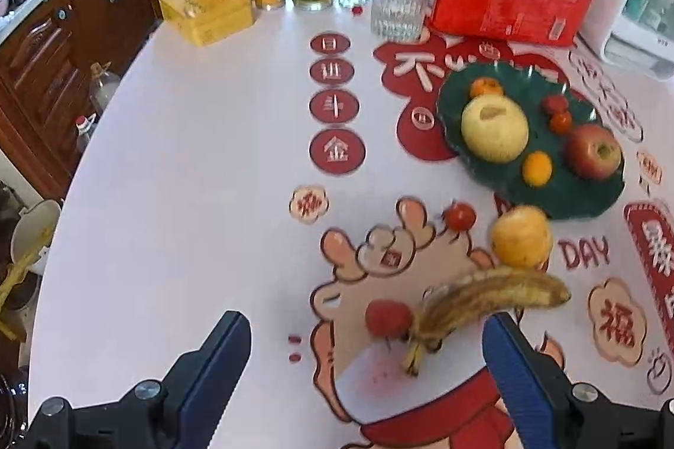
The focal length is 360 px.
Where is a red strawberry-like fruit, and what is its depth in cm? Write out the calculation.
Position in the image: (386, 317)
Opposite edges: (364, 314), (411, 325)
Apparent span = sqrt((411 - 364)**2 + (325 - 314)**2) = 48 px
Actual span ~ 3.4 cm
Depth = focal length * actual span / apparent span = 360 * 3.4 / 48 = 25.5 cm
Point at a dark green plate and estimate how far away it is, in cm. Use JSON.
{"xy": [589, 201], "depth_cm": 33.8}
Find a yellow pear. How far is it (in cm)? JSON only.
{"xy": [495, 130], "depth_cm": 31.7}
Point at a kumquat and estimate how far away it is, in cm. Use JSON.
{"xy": [537, 166], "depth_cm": 33.0}
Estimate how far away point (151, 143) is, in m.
0.353
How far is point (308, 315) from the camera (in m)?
0.274
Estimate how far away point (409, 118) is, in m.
0.391
